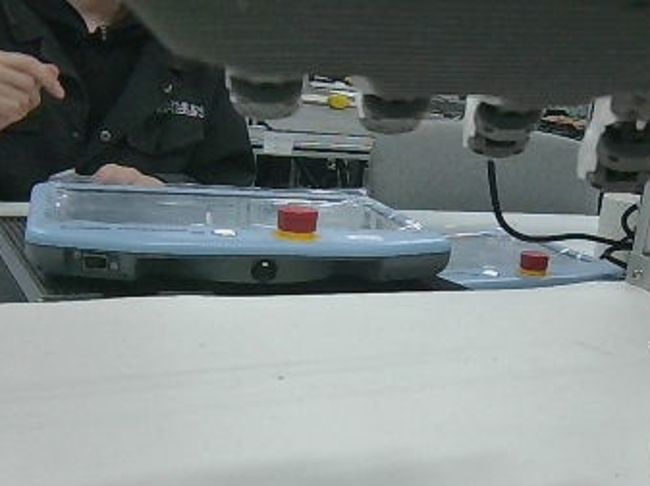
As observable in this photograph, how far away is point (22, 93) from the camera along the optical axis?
45.12 inches

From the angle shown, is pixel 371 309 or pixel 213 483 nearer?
pixel 213 483

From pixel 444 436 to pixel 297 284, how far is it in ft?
0.90

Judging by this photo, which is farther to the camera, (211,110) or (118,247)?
(211,110)

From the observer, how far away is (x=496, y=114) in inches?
7.13

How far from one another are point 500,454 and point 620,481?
0.160 ft

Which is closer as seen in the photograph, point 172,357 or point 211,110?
point 172,357

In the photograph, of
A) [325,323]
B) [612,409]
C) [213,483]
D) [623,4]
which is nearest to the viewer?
[623,4]

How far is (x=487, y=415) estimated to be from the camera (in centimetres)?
39.5

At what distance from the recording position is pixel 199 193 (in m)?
0.78

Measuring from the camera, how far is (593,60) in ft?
0.31

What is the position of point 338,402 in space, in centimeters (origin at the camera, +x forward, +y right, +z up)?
(39.7, 0.6, -7.1)

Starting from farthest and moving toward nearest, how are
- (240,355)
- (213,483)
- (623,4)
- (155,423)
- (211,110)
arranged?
1. (211,110)
2. (240,355)
3. (155,423)
4. (213,483)
5. (623,4)

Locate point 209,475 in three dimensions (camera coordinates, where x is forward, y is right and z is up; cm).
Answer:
(32.2, -4.1, -8.4)

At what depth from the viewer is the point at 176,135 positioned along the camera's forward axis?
1338 millimetres

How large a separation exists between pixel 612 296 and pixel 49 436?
426 millimetres

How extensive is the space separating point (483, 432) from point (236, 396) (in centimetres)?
10.9

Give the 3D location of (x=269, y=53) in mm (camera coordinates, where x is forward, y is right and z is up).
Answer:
(99, -6, 20)

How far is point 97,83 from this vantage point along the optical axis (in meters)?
1.28

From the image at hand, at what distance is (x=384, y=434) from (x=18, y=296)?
325mm

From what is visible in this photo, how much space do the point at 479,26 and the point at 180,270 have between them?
524 millimetres

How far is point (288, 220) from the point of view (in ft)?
2.07

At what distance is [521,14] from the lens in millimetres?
90
